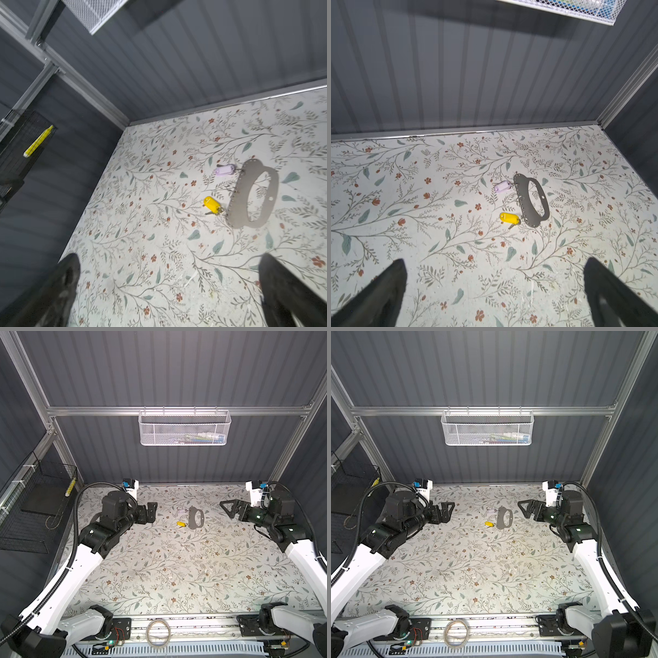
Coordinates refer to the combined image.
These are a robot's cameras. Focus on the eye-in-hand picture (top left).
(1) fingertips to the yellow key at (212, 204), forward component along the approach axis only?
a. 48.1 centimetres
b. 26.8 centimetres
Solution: b
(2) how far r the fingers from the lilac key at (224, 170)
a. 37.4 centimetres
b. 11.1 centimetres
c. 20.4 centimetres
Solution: a
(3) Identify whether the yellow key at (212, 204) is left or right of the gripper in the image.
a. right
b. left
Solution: a
